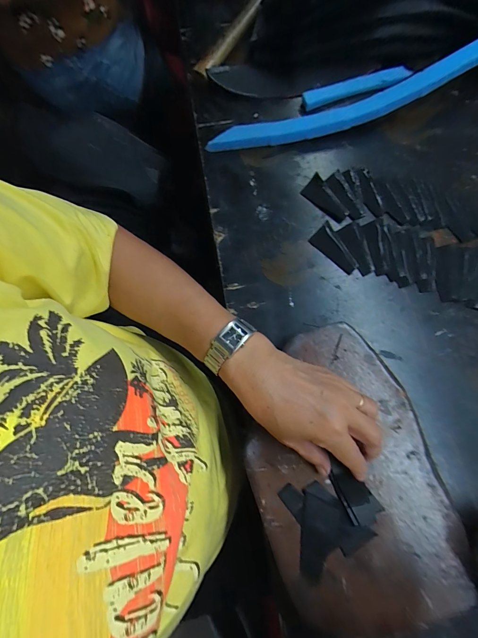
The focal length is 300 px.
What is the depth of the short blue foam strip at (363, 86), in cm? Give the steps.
Edges: (301, 103), (410, 70)
Actual size ~ 15.4 cm
Size in the image = sqrt((410 - 301)**2 + (103 - 70)**2) = 114 px
Distance = focal length * actual size / size in the image = 300 * 15.4 / 114 = 40.5 cm
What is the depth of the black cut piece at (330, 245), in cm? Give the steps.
Edges: (317, 230), (356, 269)
Actual size ~ 6.5 cm
Size in the image = sqrt((356 - 317)**2 + (269 - 230)**2) = 55 px
Distance = focal length * actual size / size in the image = 300 * 6.5 / 55 = 35.5 cm
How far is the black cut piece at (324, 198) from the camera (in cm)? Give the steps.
Edges: (307, 182), (347, 216)
Actual size ~ 6.5 cm
Size in the image = sqrt((347 - 307)**2 + (216 - 182)**2) = 52 px
Distance = focal length * actual size / size in the image = 300 * 6.5 / 52 = 37.5 cm
